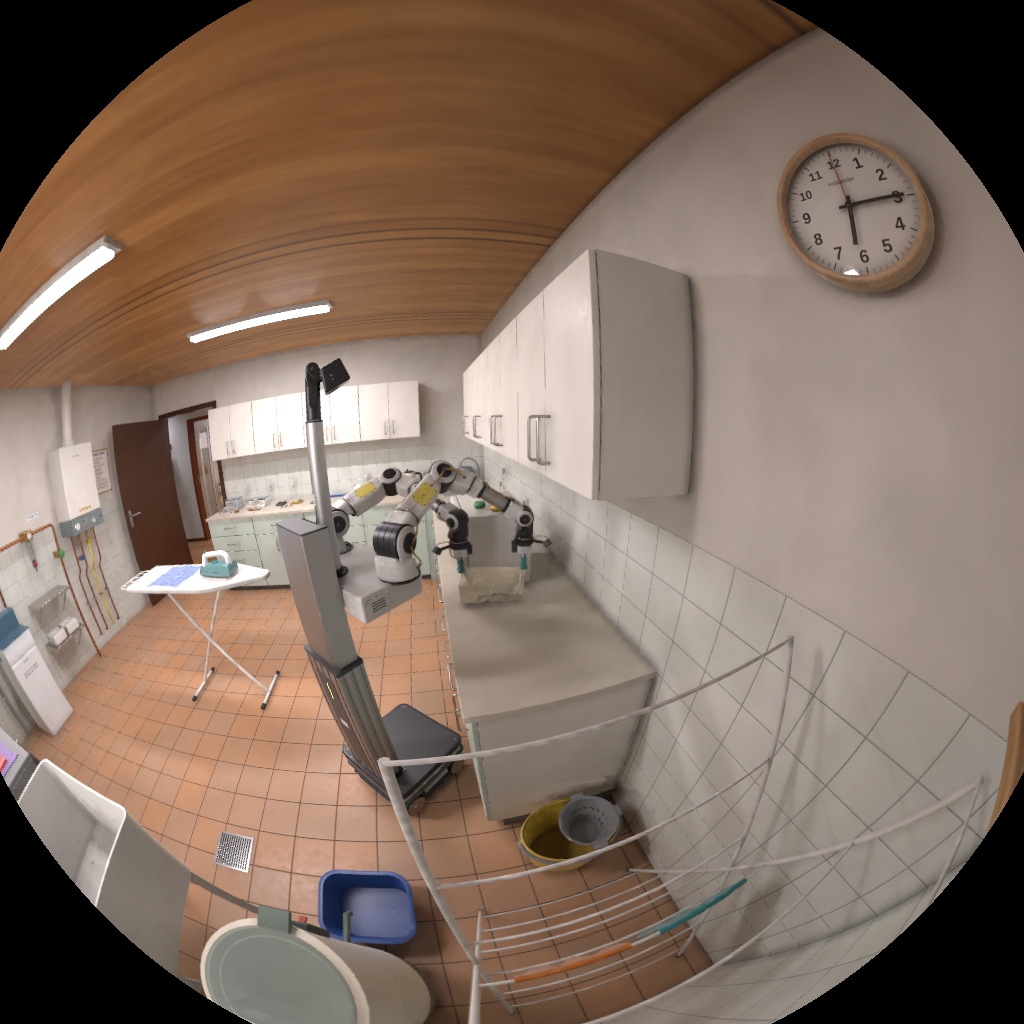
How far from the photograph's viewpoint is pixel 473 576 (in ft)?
4.124

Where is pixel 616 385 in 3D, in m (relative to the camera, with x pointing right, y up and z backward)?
(0.219, 0.265, -0.669)

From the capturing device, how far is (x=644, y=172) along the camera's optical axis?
0.627m

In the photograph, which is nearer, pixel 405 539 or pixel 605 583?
pixel 405 539

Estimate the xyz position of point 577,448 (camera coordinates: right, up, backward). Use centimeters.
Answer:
(14.9, 14.4, -76.9)

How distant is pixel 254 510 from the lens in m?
2.857

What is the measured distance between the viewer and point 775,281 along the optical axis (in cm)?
41.6

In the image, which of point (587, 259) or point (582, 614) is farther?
point (582, 614)

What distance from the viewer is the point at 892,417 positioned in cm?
27.0

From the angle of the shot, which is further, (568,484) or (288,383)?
(288,383)

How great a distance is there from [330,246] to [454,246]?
2.014 ft

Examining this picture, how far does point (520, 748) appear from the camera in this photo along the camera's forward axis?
29.5cm

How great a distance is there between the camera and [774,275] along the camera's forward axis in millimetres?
412

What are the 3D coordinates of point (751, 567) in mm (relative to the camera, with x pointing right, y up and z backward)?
(503, -116, -600)

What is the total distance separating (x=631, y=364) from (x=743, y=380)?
246 millimetres

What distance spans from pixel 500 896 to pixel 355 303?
11.116 feet

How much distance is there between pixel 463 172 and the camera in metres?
0.762

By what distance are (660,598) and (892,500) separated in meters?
0.707

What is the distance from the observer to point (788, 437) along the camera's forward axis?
1.590ft

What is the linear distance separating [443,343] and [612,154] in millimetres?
2958

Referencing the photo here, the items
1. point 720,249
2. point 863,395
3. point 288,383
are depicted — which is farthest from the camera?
point 288,383

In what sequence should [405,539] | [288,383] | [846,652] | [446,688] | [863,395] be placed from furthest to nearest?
[288,383]
[446,688]
[405,539]
[846,652]
[863,395]

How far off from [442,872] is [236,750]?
133.6cm
